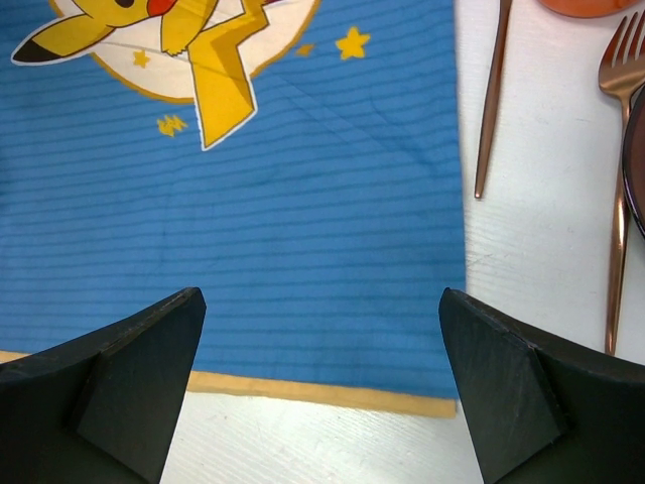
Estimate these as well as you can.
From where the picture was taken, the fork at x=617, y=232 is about twenty-three centimetres away.
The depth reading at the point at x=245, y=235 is thirty-two centimetres.
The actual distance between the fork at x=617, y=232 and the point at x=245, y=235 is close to twenty-five centimetres.
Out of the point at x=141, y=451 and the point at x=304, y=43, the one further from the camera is the point at x=304, y=43.
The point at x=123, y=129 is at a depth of thirty-eight centimetres.
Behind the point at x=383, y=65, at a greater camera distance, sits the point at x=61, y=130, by eleven centimetres.
